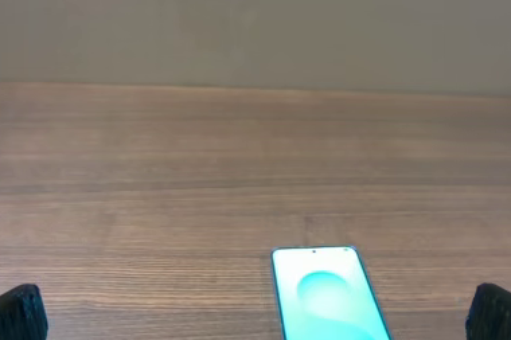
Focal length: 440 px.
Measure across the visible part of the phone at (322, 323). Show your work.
Actual span ≈ 6.8 cm
Edges: (283, 330), (381, 315)
Span in pixels = √((381 − 283)² + (330 − 315)²) = 99 px
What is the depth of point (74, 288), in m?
0.309
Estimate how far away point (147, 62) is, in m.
0.611
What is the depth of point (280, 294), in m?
0.308
